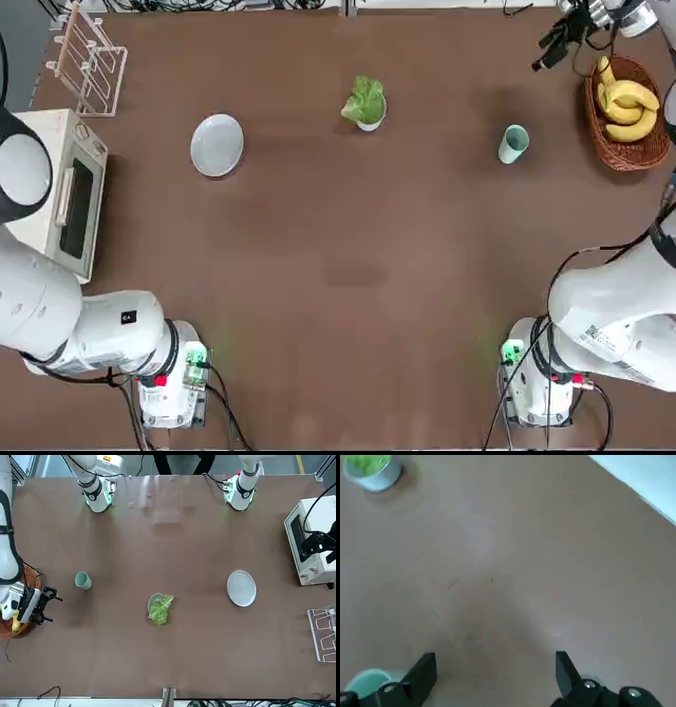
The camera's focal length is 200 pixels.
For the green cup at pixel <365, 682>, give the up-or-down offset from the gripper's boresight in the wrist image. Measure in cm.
down by 9.1
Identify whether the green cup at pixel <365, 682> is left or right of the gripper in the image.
left
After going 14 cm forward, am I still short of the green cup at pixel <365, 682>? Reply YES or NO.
NO.
